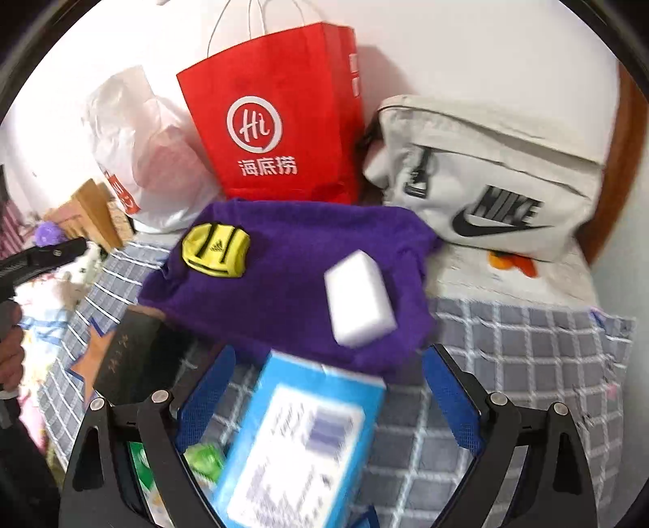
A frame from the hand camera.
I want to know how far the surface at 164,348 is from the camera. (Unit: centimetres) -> I'd estimate 21.9 centimetres.
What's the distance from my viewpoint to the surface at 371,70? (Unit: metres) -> Estimated at 0.270 metres.
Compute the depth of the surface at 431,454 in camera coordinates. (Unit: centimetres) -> Its depth is about 15.6 centimetres.
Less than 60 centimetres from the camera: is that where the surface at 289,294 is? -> Yes
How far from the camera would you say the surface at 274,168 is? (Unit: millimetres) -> 318 millimetres from the camera.
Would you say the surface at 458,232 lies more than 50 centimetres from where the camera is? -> No
